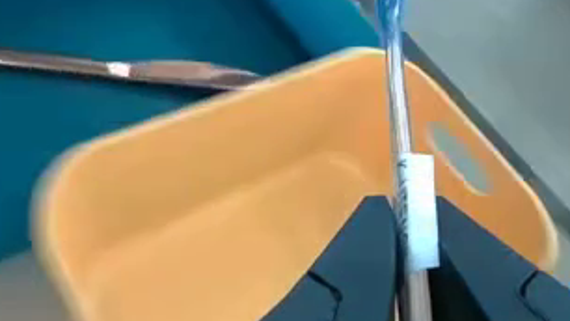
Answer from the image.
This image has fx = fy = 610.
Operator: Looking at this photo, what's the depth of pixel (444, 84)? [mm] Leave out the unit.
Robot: 1771
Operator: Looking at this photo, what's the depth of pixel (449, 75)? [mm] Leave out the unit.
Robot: 1801
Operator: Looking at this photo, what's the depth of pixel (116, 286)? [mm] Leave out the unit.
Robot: 290
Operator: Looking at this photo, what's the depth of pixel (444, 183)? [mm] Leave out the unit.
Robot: 325
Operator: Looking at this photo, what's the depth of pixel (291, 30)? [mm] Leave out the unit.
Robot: 404
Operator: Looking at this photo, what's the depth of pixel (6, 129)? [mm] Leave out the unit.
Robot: 322
